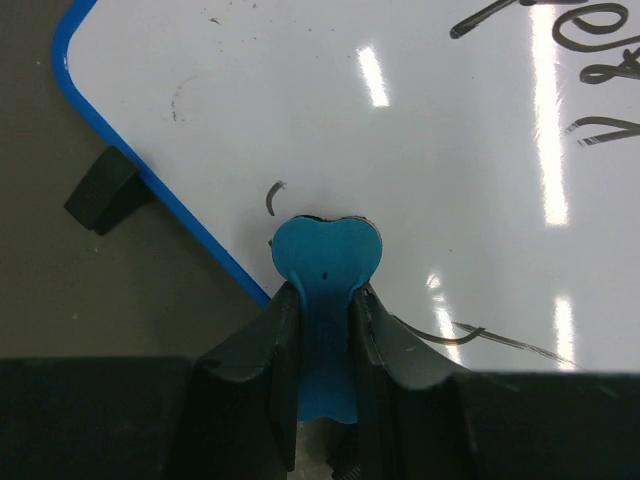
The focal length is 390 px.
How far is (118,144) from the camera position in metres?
0.154

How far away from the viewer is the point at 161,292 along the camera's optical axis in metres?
0.162

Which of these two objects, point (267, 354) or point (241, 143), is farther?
point (241, 143)

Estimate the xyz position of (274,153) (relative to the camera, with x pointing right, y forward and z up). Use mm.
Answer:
(-19, 146, 33)

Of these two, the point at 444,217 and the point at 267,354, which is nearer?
the point at 267,354

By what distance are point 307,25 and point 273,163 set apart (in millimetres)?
49

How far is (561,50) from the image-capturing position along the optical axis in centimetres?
12.5

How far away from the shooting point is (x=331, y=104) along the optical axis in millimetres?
139

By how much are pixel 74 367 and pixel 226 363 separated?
0.039m

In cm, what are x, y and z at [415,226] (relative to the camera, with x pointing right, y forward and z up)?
(3.3, 14.5, 0.5)

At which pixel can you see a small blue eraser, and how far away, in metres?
[325,255], 0.129 metres

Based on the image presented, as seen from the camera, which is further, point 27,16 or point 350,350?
point 27,16

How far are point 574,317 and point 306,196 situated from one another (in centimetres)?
11.0

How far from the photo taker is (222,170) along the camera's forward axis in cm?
15.1

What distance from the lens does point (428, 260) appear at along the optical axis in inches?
5.78

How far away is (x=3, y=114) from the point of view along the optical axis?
156mm

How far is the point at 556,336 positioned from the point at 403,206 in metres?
0.077

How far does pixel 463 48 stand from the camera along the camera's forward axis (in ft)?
0.424
